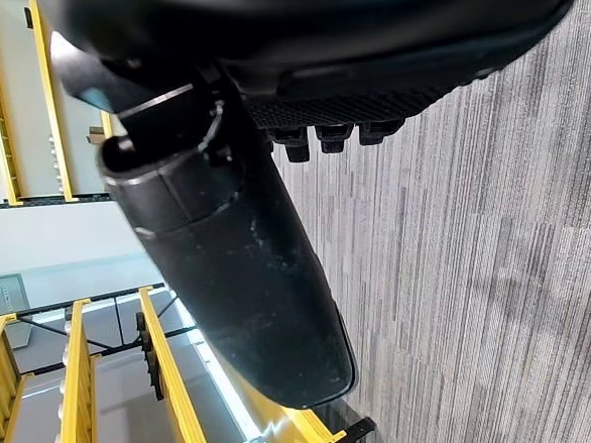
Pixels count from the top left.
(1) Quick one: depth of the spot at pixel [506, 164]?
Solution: 60.6 cm.
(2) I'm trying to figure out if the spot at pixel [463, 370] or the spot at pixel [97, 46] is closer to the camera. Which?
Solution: The spot at pixel [97, 46].
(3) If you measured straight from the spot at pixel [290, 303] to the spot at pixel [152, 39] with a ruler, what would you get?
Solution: 5.6 cm.
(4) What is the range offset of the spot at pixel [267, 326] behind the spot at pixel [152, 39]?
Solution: 2.5 cm.
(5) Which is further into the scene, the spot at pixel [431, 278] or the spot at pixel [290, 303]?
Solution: The spot at pixel [431, 278].
